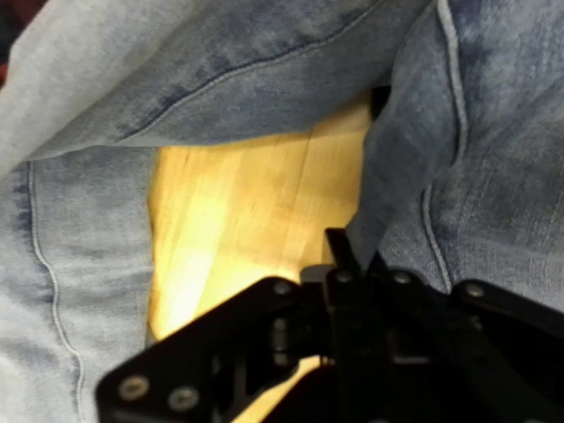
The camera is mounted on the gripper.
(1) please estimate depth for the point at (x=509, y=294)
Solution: I'd say 12.0 cm.
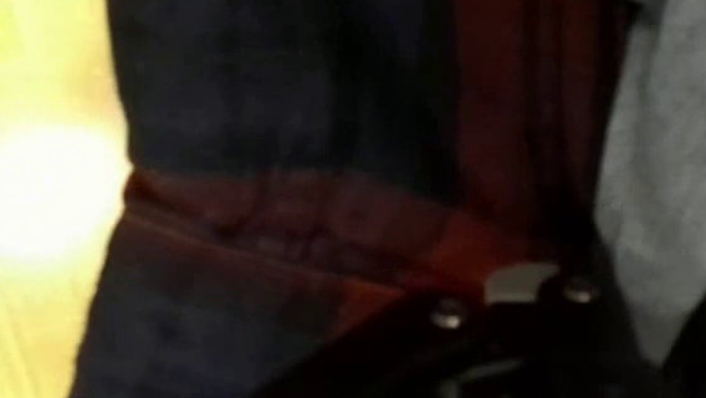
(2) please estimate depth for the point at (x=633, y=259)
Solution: I'd say 14.1 cm.
